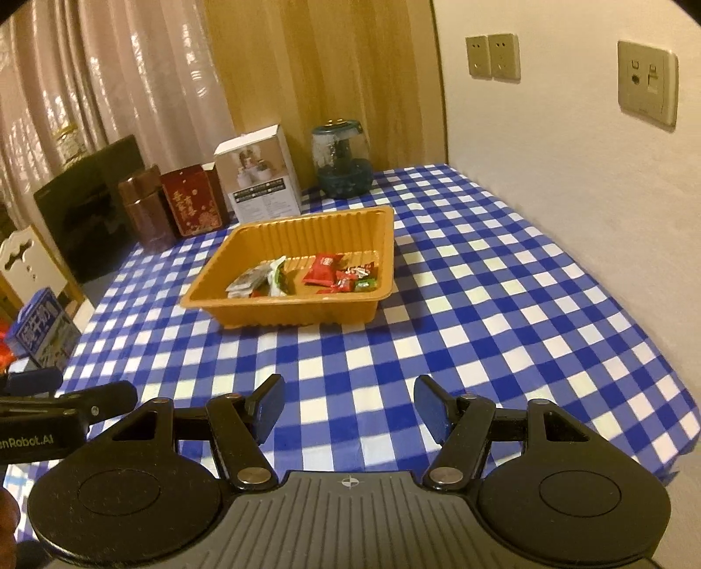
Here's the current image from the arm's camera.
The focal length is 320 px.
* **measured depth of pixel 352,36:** 55.2 cm
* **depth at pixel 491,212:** 55.3 cm
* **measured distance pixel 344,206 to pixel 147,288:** 43.7 cm
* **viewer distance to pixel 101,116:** 107.3 cm
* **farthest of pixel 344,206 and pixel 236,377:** pixel 344,206
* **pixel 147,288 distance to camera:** 55.8 cm
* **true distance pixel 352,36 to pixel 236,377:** 72.1 cm
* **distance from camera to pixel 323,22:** 52.0 cm
